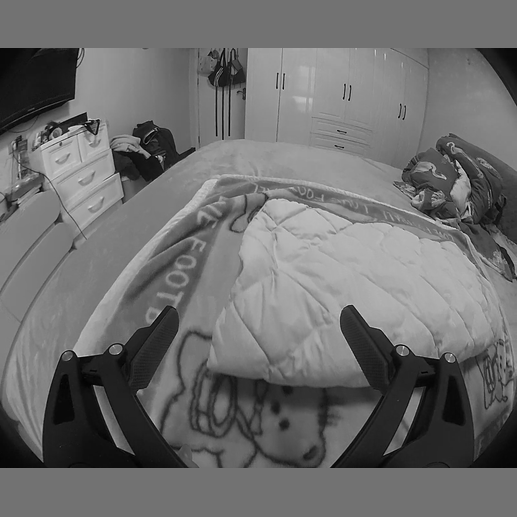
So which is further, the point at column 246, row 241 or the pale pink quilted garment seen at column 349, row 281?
point at column 246, row 241
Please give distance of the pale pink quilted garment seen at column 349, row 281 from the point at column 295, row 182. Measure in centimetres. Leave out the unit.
50.6
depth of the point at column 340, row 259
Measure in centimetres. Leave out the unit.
23.2
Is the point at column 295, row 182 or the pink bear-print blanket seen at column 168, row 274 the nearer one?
pink bear-print blanket seen at column 168, row 274
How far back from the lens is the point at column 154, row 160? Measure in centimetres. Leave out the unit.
131.9
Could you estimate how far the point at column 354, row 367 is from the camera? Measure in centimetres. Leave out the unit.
14.5
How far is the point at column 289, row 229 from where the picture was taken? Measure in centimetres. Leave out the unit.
28.9
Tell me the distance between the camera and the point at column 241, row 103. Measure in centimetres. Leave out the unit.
234.5
